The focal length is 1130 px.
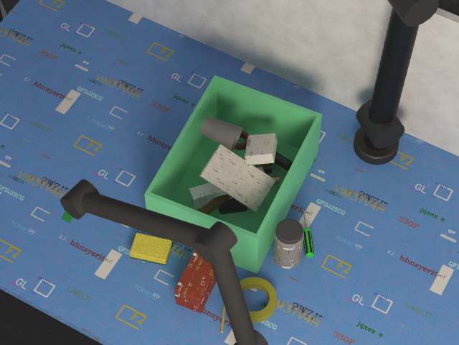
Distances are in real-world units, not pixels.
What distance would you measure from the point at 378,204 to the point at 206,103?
0.51 meters

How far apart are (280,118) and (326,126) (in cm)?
17.3

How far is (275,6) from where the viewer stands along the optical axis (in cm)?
291.3

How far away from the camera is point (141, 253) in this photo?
279.5 cm

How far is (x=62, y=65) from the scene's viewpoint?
315.7cm

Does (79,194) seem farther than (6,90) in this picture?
No

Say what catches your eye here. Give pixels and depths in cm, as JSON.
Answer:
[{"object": "jar", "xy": [288, 244], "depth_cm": 270.2}]

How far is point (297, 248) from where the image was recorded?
2724 mm

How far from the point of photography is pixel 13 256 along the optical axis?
9.256 ft

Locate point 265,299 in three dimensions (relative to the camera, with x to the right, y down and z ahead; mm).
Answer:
(86, 308, 2758)

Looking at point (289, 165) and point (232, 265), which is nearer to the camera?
point (232, 265)

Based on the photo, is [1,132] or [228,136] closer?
[228,136]

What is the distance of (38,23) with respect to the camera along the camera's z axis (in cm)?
324.2

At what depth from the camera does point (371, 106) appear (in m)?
2.85

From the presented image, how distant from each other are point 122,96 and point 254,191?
0.51 m

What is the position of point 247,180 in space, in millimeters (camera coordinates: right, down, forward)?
(44, 21, 2826)

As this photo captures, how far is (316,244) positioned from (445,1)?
1.87 m

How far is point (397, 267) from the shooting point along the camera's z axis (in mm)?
2808
